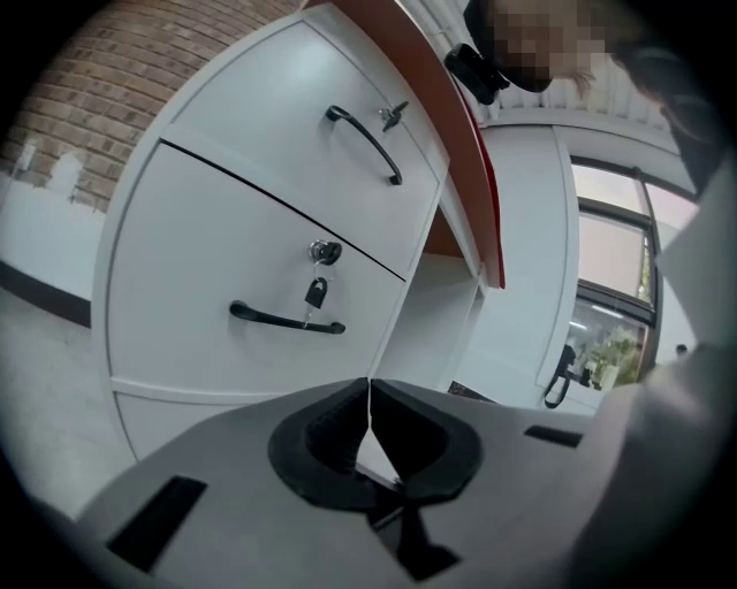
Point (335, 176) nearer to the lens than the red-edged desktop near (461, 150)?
yes

